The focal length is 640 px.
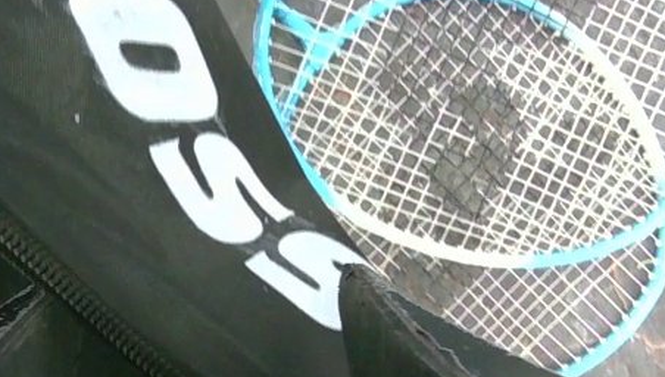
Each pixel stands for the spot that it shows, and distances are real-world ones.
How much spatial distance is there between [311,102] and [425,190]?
79 mm

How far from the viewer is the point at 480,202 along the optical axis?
364 millimetres

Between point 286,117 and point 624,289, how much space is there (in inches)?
8.72

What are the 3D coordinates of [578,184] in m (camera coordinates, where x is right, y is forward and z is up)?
(0.132, 0.376, 0.002)

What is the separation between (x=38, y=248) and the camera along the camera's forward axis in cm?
11.9

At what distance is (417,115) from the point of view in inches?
13.64

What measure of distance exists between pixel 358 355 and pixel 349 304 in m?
0.01

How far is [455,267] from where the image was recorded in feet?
1.21

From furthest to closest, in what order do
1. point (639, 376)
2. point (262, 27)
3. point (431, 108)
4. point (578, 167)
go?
point (639, 376) > point (578, 167) > point (431, 108) > point (262, 27)

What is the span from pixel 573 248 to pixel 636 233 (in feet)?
0.12

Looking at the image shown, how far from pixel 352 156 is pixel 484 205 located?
0.259 feet

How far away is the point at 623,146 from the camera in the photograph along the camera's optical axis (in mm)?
378

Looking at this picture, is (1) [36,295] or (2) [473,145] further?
(2) [473,145]

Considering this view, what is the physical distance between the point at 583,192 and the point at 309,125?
0.16 meters

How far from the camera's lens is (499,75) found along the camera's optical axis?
1.158 feet

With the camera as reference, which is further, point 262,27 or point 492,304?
point 492,304

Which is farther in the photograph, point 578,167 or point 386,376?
point 578,167

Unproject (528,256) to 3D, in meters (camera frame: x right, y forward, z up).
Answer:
(0.107, 0.378, -0.039)

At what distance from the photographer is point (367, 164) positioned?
346 millimetres

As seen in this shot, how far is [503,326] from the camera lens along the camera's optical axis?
0.38 meters

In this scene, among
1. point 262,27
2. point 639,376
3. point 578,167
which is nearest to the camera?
point 262,27

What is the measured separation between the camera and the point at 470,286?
373 millimetres

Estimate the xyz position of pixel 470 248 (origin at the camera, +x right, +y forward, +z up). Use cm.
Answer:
(7.4, 36.9, -3.3)
